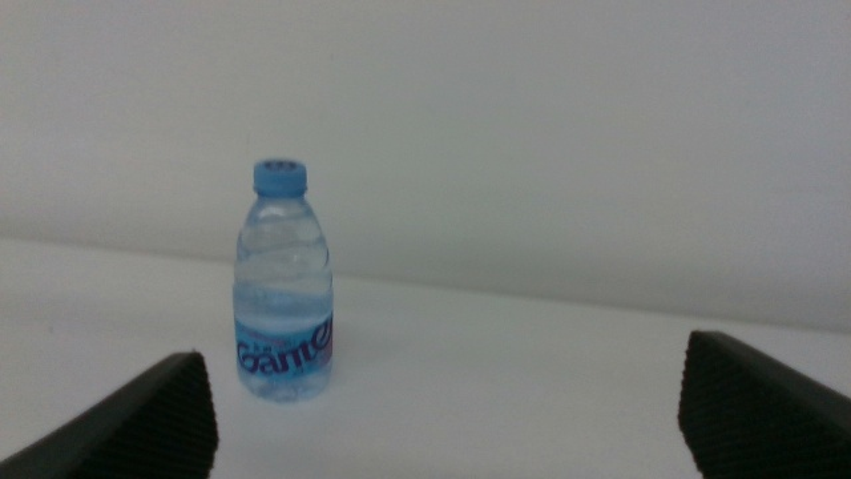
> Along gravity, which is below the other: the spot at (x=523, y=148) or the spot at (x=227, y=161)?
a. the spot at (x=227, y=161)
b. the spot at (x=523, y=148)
a
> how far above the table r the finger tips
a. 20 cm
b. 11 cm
a
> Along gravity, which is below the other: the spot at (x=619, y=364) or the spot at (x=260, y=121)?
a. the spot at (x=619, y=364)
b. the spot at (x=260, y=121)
a
